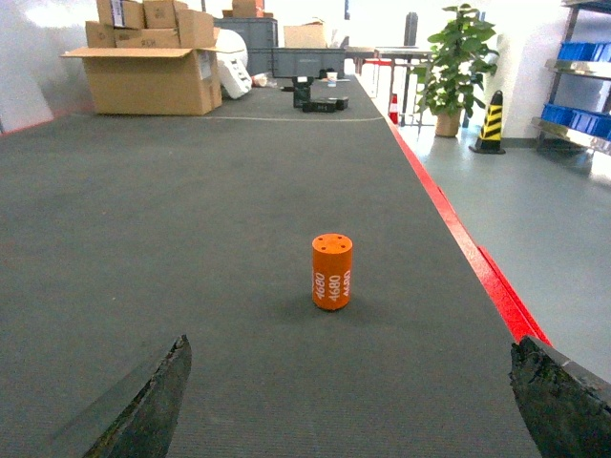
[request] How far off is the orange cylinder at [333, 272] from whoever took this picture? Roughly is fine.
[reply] 16 inches
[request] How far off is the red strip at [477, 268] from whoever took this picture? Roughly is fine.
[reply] 21 inches
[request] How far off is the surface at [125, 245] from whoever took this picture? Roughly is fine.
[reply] 23 inches
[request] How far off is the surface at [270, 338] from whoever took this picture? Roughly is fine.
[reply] 16 inches
